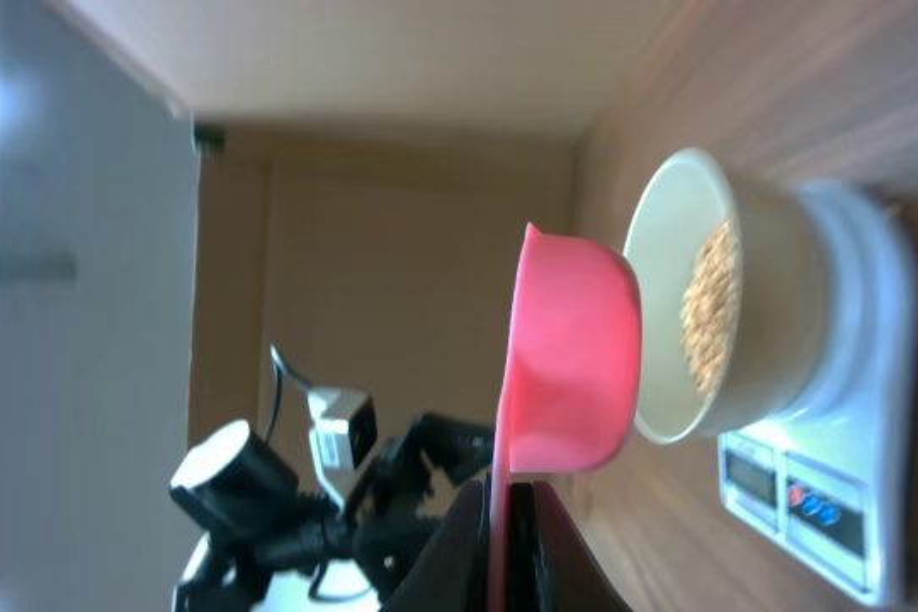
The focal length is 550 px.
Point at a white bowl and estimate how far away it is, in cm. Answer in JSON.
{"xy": [697, 194], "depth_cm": 34.9}
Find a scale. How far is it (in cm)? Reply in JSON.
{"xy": [815, 461], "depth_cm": 30.1}
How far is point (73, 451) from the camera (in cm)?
227.3
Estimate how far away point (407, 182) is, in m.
1.088
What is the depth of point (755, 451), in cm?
36.1
